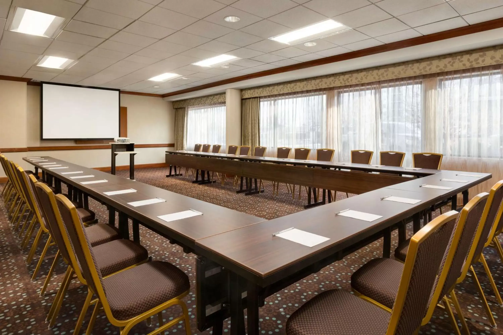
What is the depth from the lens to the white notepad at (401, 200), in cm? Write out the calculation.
Opposite edges: (383, 197), (418, 202)
Actual size parallel to the image plane ≈ 25.3 cm
Size in the image = √((418 − 383)² + (202 − 197)²) = 35 px
Focal length ≈ 300 px
Depth = focal length × actual size ÷ size in the image = 300 × 25.3 ÷ 35 = 216.9 cm
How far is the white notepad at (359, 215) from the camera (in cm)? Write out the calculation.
Opposite edges: (336, 213), (382, 216)
Actual size parallel to the image plane ≈ 27.0 cm
Size in the image = √((382 − 336)² + (216 − 213)²) = 46 px
Depth = focal length × actual size ÷ size in the image = 300 × 27.0 ÷ 46 = 176.1 cm
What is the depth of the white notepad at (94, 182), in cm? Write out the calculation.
Opposite edges: (81, 183), (107, 180)
Actual size parallel to the image plane ≈ 27.2 cm
Size in the image = √((107 − 81)² + (183 − 180)²) = 26 px
Depth = focal length × actual size ÷ size in the image = 300 × 27.2 ÷ 26 = 313.8 cm
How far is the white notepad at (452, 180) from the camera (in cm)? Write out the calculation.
Opposite edges: (440, 179), (468, 182)
Actual size parallel to the image plane ≈ 28.5 cm
Size in the image = √((468 − 440)² + (182 − 179)²) = 28 px
Depth = focal length × actual size ÷ size in the image = 300 × 28.5 ÷ 28 = 305.4 cm
